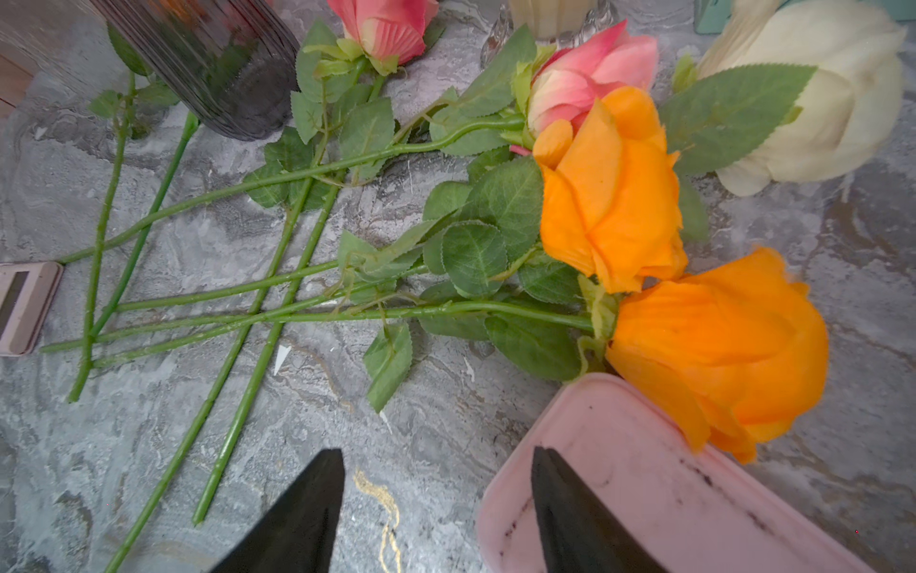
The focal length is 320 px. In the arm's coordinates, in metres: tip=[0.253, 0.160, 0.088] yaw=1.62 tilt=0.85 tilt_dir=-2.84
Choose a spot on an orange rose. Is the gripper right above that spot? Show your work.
Orange rose: at (720, 339)
Spot straight below the gripper: (484, 441)
Offset right in the picture ~ 0.087 m
Offset up in the picture ~ 0.035 m
Picture right, in the arm's axes = (cos(yaw), sin(yaw)) = (cos(1.62), sin(1.62)) = (-0.049, 0.999)
Picture up, in the arm's axes = (-sin(yaw), cos(yaw)) = (-0.999, -0.049)
Move = offset right * picture right + offset up * picture up = 0.087 * (-0.049, 0.999) + 0.035 * (-0.999, -0.049) = (-0.039, 0.085) m
Goal = tip + move = (0.253, 0.160) + (-0.039, 0.085) = (0.214, 0.245) m
Distance to move = sqrt((-0.039)**2 + 0.085**2) = 0.094 m
Lined up (within 0.02 m)? 0.094 >= 0.02, so no
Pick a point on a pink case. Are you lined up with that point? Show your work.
Pink case: at (701, 514)
Spot straight below the gripper: (484, 441)
Offset right in the picture ~ 0.080 m
Offset up in the picture ~ -0.017 m
Picture right, in the arm's axes = (cos(yaw), sin(yaw)) = (cos(1.62), sin(1.62)) = (-0.049, 0.999)
Picture up, in the arm's axes = (-sin(yaw), cos(yaw)) = (-0.999, -0.049)
Move = offset right * picture right + offset up * picture up = 0.080 * (-0.049, 0.999) + (-0.017) * (-0.999, -0.049) = (0.013, 0.081) m
Goal = tip + move = (0.253, 0.160) + (0.013, 0.081) = (0.266, 0.241) m
Distance to move = sqrt(0.013**2 + 0.081**2) = 0.082 m
Lined up (within 0.02 m)? 0.082 >= 0.02, so no
